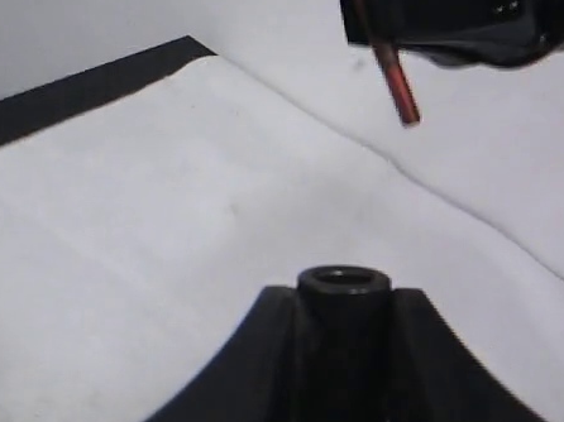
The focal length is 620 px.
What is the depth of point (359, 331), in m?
0.106
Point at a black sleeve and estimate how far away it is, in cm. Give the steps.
Location: (343, 391)
Opposite edges: (297, 369), (387, 370)
Size in pixels = sqrt((387 - 297)**2 + (370 - 369)**2) = 90 px
Actual size ~ 1.6 cm
Depth = focal length * actual size / size in pixels = 620 * 1.6 / 90 = 11.0 cm
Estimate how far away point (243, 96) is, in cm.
76.0
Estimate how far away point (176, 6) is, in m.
0.808
